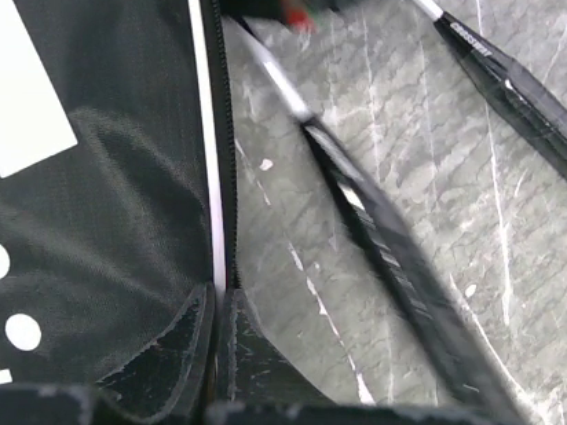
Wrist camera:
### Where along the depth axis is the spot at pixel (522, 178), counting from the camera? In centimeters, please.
33.5 centimeters.

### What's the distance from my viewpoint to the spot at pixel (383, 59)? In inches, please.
12.2 inches.

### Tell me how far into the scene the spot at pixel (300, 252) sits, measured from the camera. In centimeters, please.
29.2 centimeters.

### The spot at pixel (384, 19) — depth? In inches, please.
12.3 inches.

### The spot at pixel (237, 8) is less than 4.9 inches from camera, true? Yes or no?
No.

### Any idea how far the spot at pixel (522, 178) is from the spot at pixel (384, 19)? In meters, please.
0.126 meters.

